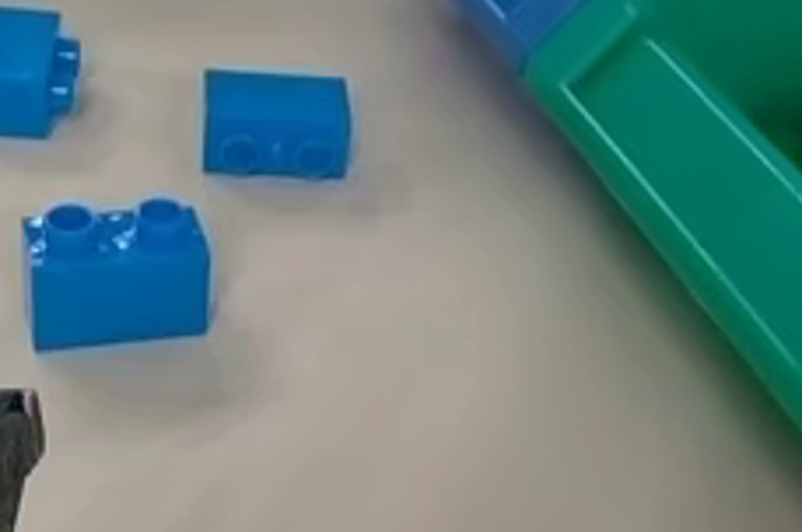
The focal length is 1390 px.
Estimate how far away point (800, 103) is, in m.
0.314
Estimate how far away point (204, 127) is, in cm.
29.4
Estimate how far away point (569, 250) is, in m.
0.292
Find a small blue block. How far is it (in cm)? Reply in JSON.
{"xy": [274, 120], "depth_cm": 29.2}
